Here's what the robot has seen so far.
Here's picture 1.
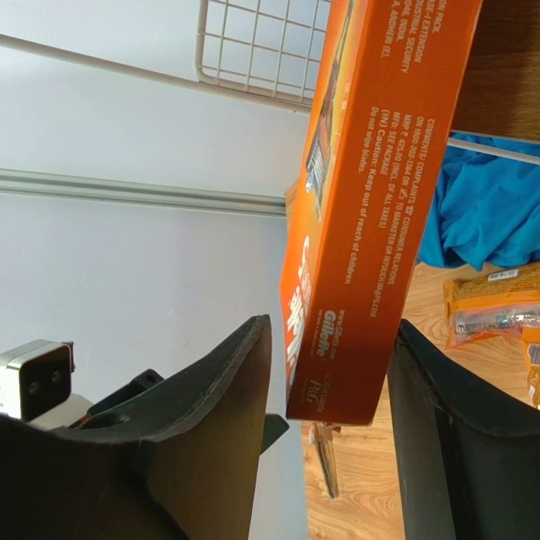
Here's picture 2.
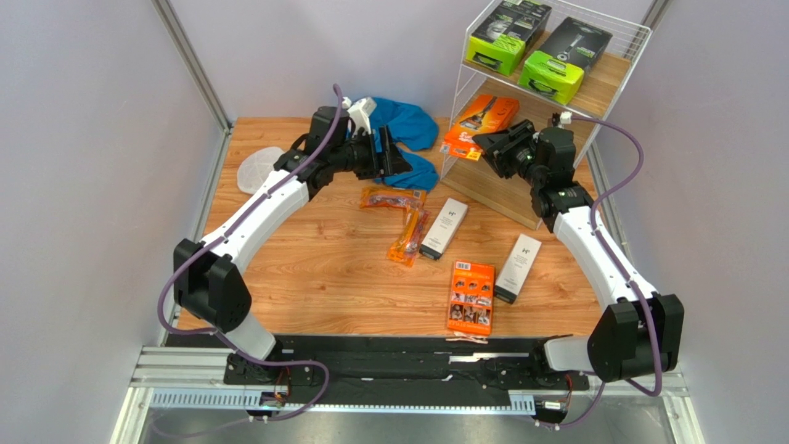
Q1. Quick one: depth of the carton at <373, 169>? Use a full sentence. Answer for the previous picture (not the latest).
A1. The picture puts the carton at <373, 169> at a depth of 4.0 inches.

